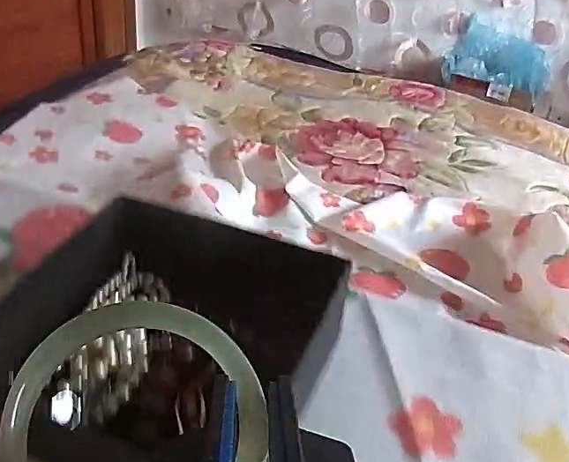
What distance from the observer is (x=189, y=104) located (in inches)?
44.94

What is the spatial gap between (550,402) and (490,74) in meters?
1.748

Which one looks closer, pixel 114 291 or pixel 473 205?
pixel 114 291

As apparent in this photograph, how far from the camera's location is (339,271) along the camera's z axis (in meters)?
0.239

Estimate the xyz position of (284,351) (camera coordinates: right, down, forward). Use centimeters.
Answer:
(0.0, 5.3, 23.7)

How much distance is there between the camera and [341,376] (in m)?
0.258

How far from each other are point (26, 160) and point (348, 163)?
1.898 feet

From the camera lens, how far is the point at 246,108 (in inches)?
46.98

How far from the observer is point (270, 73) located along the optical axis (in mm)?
1331

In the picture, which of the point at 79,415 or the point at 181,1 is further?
the point at 181,1

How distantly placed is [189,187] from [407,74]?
151.9 centimetres

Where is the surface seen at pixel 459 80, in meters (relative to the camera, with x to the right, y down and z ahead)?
(0.605, -0.521, 1.763)

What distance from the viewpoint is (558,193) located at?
0.992 metres

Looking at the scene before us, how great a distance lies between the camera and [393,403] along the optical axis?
0.247 m

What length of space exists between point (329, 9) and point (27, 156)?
1.479m

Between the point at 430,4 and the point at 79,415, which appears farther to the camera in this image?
the point at 430,4

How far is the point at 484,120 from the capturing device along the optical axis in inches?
47.34

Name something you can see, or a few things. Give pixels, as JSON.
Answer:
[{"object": "pale green bangle", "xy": [43, 398]}]
